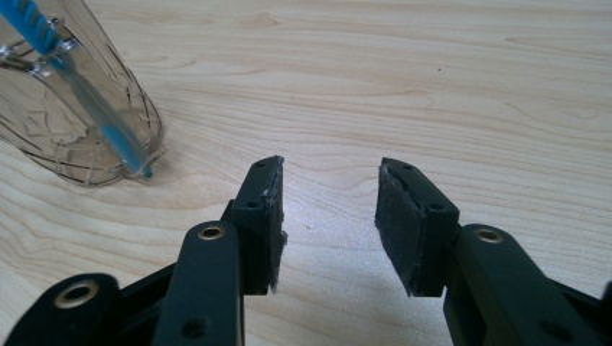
nearer the camera, the point at (364, 84) or the point at (567, 280): the point at (567, 280)
the point at (298, 212) camera distance: 0.155m
the point at (306, 48) camera range: 0.238m
the point at (341, 162) or the point at (208, 245) farther away: the point at (341, 162)
the point at (250, 163) depth from viewpoint: 0.180m
true distance the point at (341, 162) to the point at (567, 280): 0.106m
